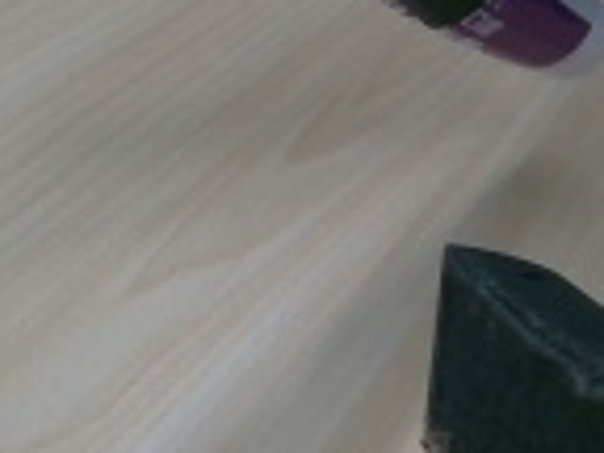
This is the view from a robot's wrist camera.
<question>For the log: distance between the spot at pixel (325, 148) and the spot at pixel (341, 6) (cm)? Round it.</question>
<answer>~12cm</answer>
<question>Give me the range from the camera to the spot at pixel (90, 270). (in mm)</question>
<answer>~257mm</answer>
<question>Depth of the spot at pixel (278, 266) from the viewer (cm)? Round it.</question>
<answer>~27cm</answer>
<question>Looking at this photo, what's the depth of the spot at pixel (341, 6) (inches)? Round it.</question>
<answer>~17in</answer>
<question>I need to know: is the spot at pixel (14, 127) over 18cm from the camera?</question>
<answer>Yes</answer>
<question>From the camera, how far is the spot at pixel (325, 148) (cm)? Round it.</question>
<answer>~32cm</answer>
